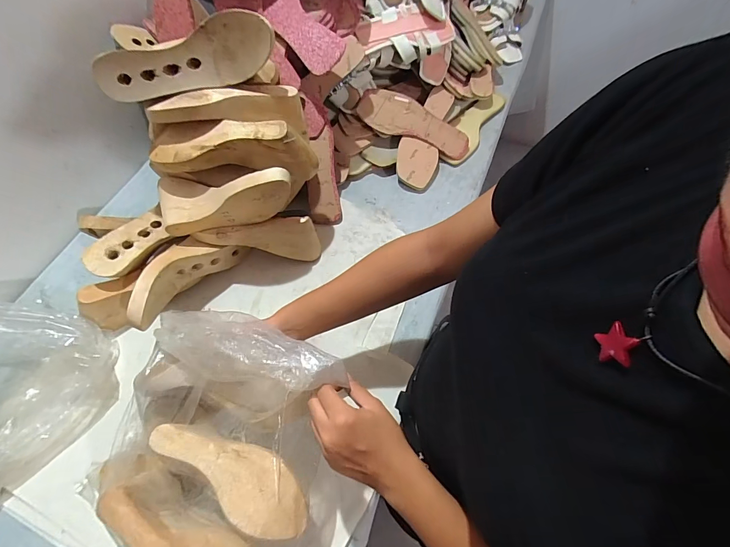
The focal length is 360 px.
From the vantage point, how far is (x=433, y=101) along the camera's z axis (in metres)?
0.756

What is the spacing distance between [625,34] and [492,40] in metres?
1.074

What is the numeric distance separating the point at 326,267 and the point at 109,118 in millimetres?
504

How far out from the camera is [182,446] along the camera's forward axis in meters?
0.415

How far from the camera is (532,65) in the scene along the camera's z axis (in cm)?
146.5

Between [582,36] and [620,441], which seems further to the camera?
[582,36]

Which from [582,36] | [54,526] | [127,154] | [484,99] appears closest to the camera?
[54,526]

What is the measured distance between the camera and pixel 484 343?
232 millimetres

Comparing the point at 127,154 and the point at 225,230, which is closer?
the point at 225,230

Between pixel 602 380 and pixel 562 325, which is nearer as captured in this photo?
pixel 602 380

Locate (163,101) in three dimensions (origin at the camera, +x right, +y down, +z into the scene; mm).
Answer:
(-279, -238, 495)

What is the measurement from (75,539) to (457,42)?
3.627 ft

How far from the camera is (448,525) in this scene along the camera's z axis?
1.011 feet

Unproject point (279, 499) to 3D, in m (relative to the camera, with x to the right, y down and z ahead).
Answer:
(-0.093, 0.247, 0.391)

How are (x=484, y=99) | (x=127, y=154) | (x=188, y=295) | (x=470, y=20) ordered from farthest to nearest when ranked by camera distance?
(x=470, y=20)
(x=484, y=99)
(x=127, y=154)
(x=188, y=295)

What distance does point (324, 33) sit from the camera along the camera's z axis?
58.4 centimetres

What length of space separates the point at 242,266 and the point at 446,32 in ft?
1.976

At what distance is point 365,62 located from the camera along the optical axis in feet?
2.210

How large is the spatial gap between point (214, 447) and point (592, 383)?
0.402m

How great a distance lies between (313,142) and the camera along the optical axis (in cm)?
65.9

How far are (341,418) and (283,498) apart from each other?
5.88 inches

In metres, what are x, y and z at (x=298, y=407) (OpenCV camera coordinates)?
(-0.075, 0.153, 0.406)

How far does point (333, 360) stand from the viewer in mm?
360
